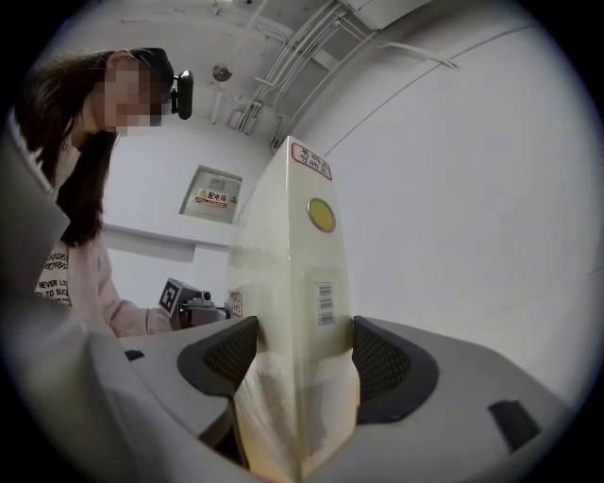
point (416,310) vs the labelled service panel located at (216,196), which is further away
labelled service panel located at (216,196)
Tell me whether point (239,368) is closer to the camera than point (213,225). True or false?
True.
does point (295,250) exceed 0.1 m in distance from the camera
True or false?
False.
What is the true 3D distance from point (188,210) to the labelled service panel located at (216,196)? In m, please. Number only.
0.282
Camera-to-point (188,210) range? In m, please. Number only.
0.986
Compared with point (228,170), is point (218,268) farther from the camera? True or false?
False.
